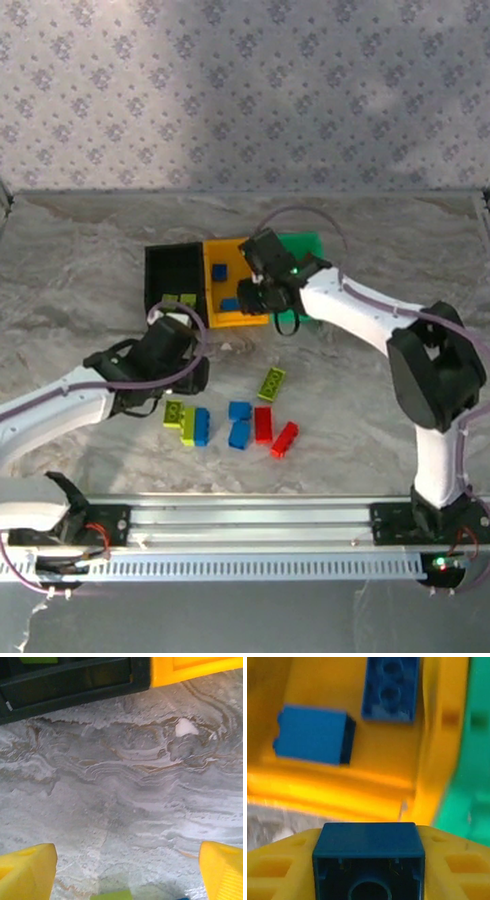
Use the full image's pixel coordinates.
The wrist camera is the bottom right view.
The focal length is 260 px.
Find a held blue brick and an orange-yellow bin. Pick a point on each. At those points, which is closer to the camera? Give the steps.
Held blue brick: pixel (368, 851), depth ≈ 7.1 cm
Orange-yellow bin: pixel (319, 785), depth ≈ 13.5 cm
Comparison: 7.1 < 13.5
Closer to the camera: held blue brick
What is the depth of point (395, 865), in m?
0.073
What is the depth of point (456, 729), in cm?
9.4
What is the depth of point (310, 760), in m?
0.146
